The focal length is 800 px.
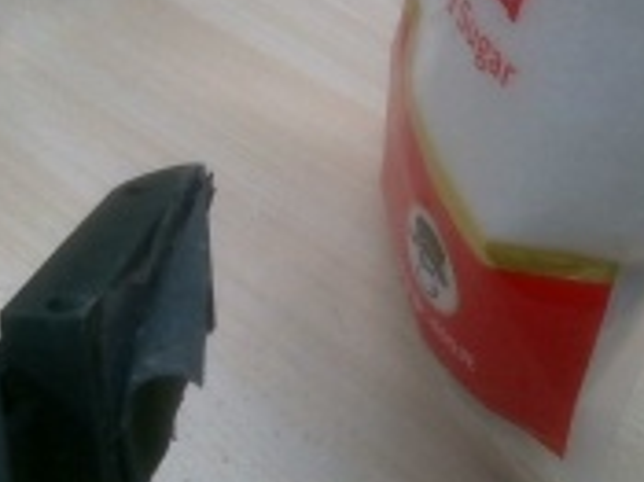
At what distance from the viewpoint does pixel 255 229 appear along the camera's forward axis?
21.2 centimetres

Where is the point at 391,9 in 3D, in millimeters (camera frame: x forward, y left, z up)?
(289, -26, 86)

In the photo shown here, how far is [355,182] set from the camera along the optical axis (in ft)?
0.74

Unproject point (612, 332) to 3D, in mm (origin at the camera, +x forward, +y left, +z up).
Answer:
(135, -50, -16)

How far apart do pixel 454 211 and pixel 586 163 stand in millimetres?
31

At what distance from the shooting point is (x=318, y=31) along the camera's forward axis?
27.6 cm

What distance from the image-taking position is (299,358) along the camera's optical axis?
0.616 feet

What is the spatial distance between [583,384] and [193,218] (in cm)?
8.6

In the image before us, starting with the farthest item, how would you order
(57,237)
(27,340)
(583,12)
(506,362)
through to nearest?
1. (57,237)
2. (506,362)
3. (583,12)
4. (27,340)

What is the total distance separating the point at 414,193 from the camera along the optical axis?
15.4 centimetres

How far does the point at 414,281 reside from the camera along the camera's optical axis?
170 mm

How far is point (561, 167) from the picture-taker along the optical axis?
0.12 meters

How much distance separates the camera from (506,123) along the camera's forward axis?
12.0 centimetres

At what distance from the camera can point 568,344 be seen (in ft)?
0.45

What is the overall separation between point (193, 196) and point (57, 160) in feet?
0.47

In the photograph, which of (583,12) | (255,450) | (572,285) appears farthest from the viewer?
(255,450)

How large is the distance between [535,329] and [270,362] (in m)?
0.07

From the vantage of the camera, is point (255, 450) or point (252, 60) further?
point (252, 60)

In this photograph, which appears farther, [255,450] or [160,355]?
[255,450]

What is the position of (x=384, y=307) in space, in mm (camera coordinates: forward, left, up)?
(199, -16, -16)

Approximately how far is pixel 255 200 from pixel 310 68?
0.207 ft

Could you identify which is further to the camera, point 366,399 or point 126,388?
point 366,399
